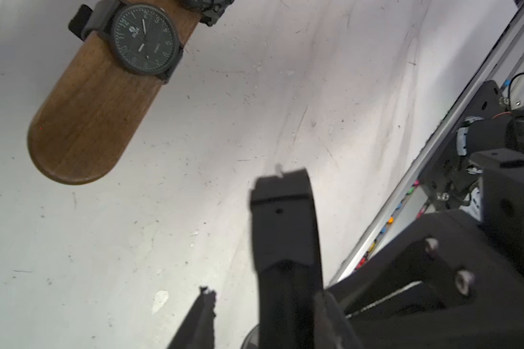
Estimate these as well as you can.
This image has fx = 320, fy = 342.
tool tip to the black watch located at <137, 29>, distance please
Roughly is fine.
~17 cm
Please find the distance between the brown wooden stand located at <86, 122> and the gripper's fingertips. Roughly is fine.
~15 cm
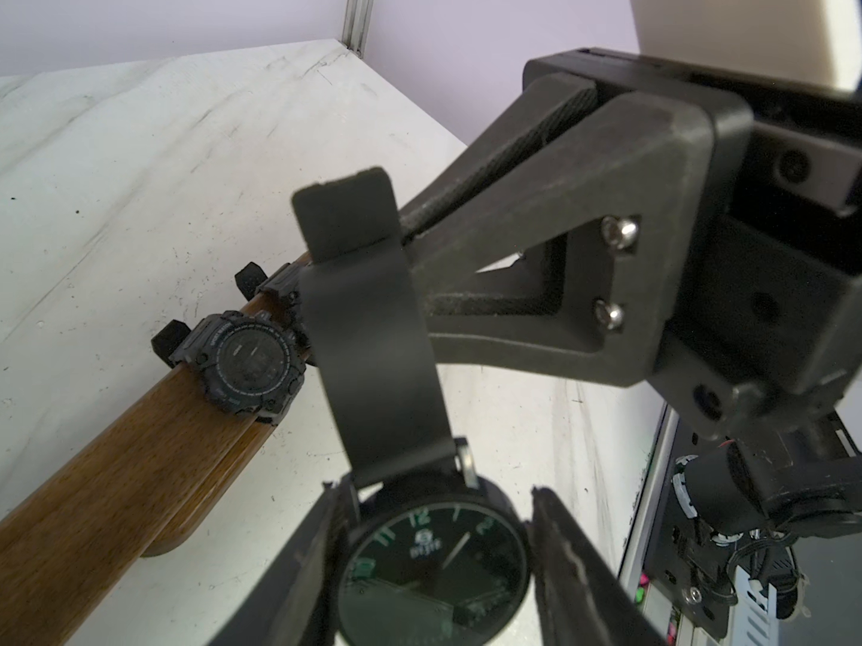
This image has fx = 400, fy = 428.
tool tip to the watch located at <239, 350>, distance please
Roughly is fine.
~17 cm
